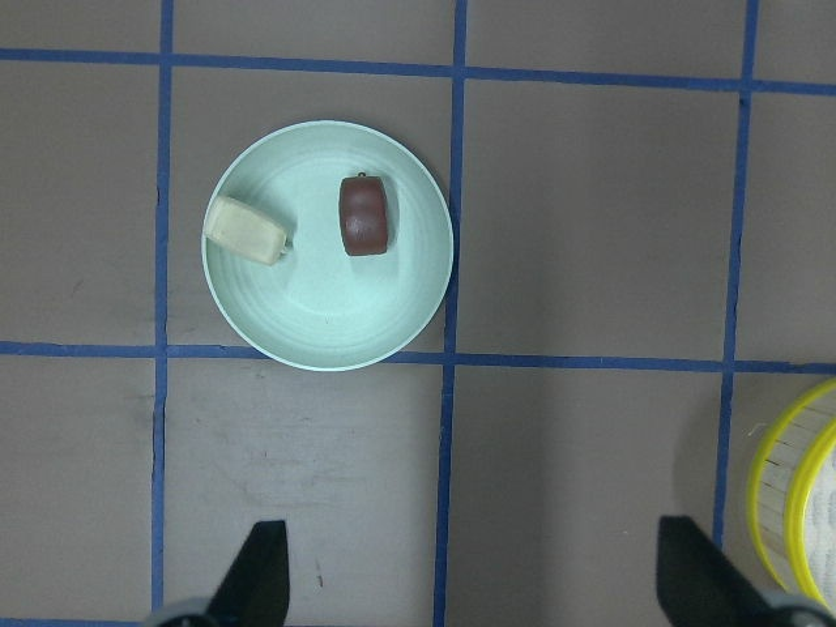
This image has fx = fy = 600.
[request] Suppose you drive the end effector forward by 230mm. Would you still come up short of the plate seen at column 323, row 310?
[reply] Yes.
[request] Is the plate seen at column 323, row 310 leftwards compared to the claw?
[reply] Yes.
